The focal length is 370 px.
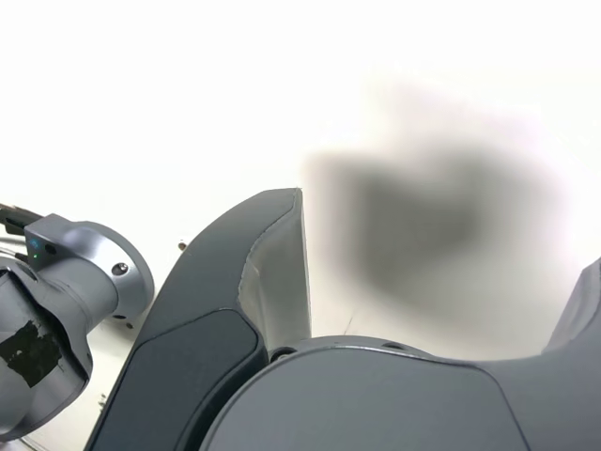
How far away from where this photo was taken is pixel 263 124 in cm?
24.2

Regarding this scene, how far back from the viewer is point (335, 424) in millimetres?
52

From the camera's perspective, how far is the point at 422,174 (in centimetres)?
22.9

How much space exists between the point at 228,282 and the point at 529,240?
22.0 centimetres

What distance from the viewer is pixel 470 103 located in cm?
20.4

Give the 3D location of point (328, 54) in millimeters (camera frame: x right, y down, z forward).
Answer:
(18, -100, 212)

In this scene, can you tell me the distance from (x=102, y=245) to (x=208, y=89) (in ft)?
0.552

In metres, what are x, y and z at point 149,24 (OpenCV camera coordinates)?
(-0.094, -0.128, 0.231)

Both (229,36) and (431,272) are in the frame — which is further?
(431,272)

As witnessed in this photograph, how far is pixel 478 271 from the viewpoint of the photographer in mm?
249

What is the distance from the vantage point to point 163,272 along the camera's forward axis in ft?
1.078

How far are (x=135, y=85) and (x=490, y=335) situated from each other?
0.312 m

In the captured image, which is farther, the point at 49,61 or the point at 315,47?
the point at 49,61

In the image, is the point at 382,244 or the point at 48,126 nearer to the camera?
the point at 382,244

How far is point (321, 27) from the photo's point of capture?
0.206 metres

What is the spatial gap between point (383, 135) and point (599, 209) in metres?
0.132

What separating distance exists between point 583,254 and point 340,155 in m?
0.163

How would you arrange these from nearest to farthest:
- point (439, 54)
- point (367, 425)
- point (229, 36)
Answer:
point (367, 425) < point (439, 54) < point (229, 36)

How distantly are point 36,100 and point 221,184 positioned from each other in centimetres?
16.0

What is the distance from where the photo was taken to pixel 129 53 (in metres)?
0.243

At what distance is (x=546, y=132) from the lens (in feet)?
0.658

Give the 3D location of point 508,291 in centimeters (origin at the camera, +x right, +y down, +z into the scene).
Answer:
(14.5, 4.5, 25.0)

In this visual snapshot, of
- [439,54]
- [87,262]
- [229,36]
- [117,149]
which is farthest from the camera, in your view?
[87,262]
